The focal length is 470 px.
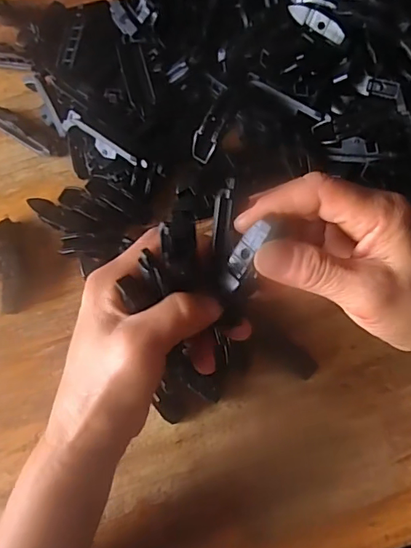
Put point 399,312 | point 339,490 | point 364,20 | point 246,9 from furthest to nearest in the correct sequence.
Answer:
point 246,9
point 364,20
point 339,490
point 399,312

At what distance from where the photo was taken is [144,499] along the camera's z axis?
0.293 m

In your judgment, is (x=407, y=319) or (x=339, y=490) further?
(x=339, y=490)

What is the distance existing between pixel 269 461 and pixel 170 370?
0.277 feet

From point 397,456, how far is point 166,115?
282mm

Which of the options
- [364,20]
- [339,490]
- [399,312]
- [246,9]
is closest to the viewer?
[399,312]

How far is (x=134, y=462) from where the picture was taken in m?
0.304

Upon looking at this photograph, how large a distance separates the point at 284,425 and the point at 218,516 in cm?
6.7

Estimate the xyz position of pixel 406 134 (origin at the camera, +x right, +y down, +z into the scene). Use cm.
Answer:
(14.3, -9.9, 32.7)

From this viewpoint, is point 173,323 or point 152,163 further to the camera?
point 152,163

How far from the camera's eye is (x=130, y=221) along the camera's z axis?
1.137 feet

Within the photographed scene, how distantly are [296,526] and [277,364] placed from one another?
0.097 meters

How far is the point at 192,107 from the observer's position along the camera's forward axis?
0.355m

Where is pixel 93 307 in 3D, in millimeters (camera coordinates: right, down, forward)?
(-52, 16, 229)

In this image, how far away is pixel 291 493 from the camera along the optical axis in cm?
28.6

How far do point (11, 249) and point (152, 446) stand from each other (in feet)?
0.568

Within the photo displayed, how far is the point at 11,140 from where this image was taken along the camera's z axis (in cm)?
39.1

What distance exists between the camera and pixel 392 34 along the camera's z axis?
318mm

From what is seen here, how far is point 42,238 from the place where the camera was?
1.175 feet

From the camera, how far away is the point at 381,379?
301 millimetres

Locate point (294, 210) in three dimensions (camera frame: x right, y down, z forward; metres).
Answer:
(0.042, -0.030, 0.222)

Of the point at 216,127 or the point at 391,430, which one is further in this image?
the point at 216,127

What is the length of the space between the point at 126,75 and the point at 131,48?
26mm
